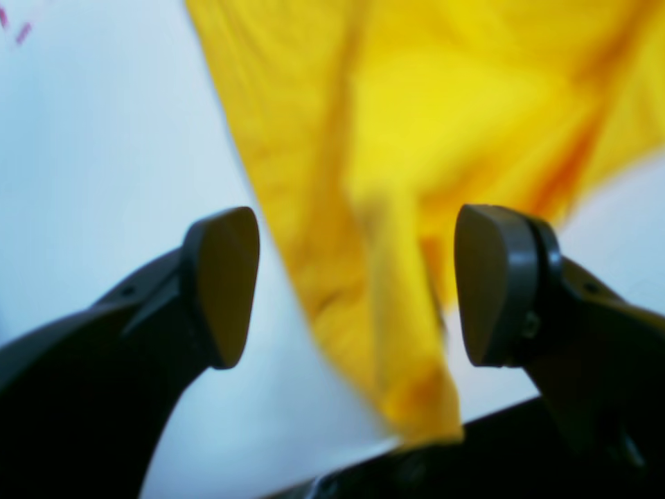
camera range to the shirt at (414, 125) = 17.8 cm
point (418, 34) depth value = 17.6 cm
distance camera to point (102, 62) = 28.2 cm
farther from viewpoint point (406, 96) vs point (222, 202) = point (222, 202)
point (107, 115) depth estimate = 28.5 cm
point (418, 342) distance to camera = 18.3 cm
estimated 3D distance, point (418, 34) to the shirt at (414, 125) = 4.2 cm
